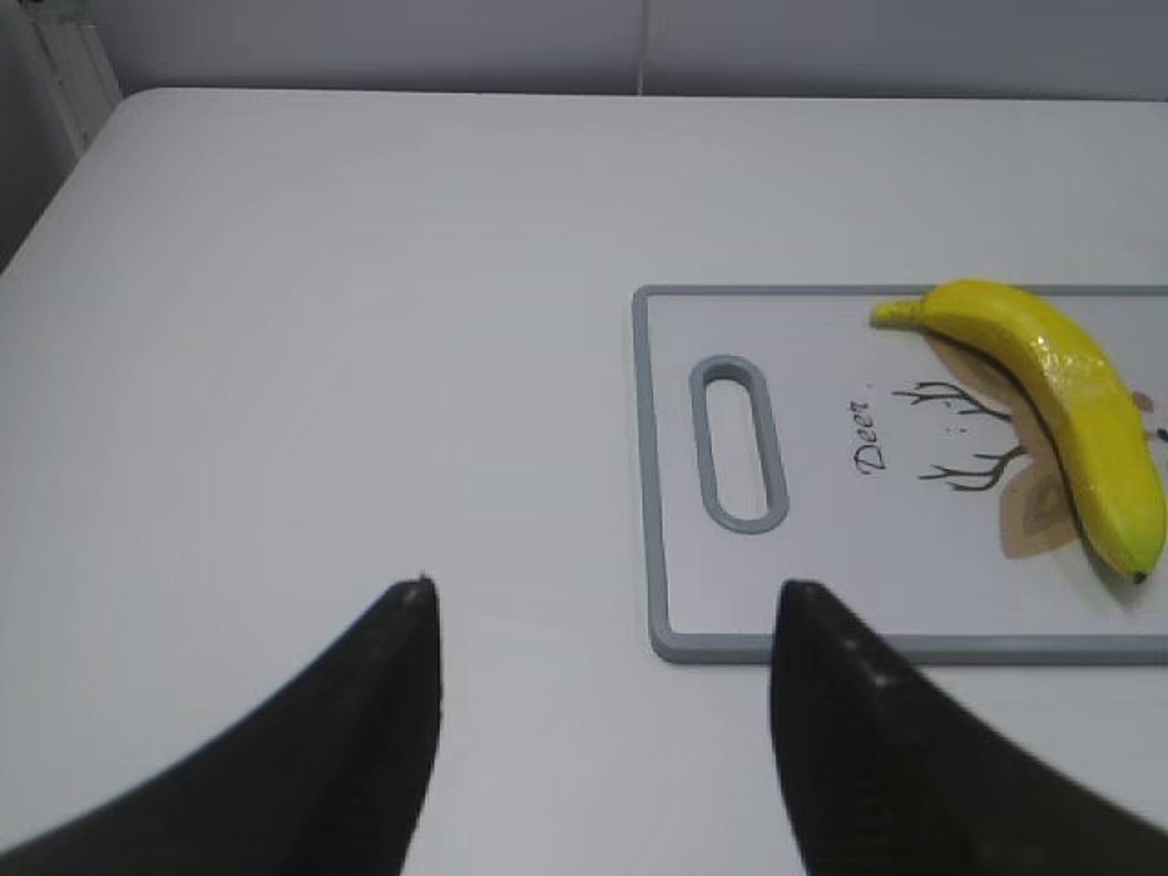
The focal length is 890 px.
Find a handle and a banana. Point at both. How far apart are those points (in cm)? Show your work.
Handle: at (736, 369), depth ≈ 47.3 cm
Banana: at (1077, 391), depth ≈ 41.8 cm
Gap across the image ≈ 14.9 cm
Depth gap = 47.3 - 41.8 = 5.5 cm
Total distance = √(gap across the image² + depth gap²) = √(14.9² + 5.5²) = 15.9 cm
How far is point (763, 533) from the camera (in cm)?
40.5
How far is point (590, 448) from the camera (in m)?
0.444
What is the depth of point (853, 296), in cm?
50.9
